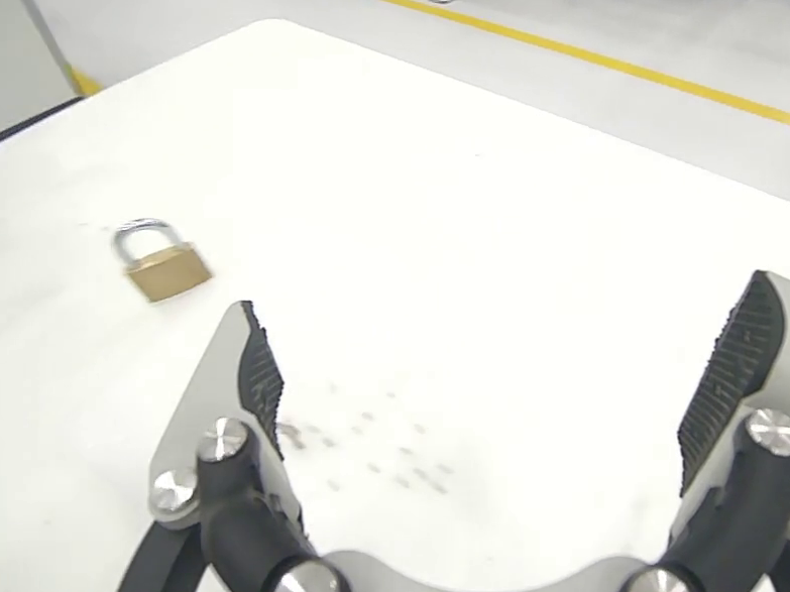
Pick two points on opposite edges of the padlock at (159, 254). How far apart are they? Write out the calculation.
Real span ≈ 4.3 cm
Edges: (126, 272), (184, 242)
Span in the image = √((184 - 126)² + (272 - 242)²) = 65 px
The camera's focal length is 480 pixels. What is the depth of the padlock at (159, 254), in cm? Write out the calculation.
Distance from the camera = focal length · real span / span in the image = 480 · 4.3 / 65 = 31.8 cm
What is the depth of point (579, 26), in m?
2.34
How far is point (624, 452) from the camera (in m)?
0.25
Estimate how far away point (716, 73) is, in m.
2.02
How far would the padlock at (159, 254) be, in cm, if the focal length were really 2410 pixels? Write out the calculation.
Distance from the camera = focal length · real span / span in the image = 2410 · 4.3 / 65 = 159.4 cm
